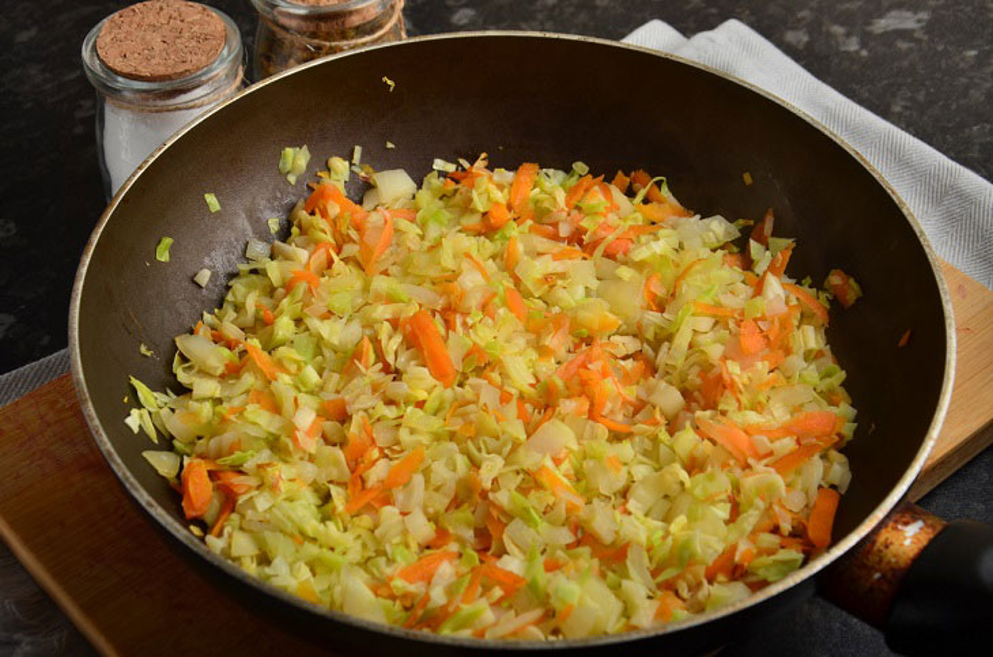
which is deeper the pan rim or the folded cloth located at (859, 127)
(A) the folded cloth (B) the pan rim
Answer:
A
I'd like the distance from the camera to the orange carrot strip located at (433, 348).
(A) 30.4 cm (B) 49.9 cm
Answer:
B
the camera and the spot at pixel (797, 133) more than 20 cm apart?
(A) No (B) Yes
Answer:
B
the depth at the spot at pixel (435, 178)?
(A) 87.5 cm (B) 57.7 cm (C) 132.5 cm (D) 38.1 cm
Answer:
B
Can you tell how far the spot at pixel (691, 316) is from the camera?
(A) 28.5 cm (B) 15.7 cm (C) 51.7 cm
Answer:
C
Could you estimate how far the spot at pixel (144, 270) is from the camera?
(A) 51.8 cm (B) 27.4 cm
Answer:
A
